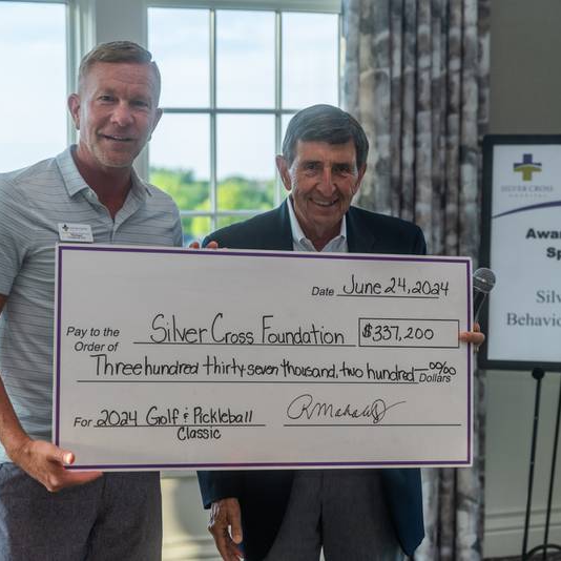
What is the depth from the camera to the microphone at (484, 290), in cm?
156.9
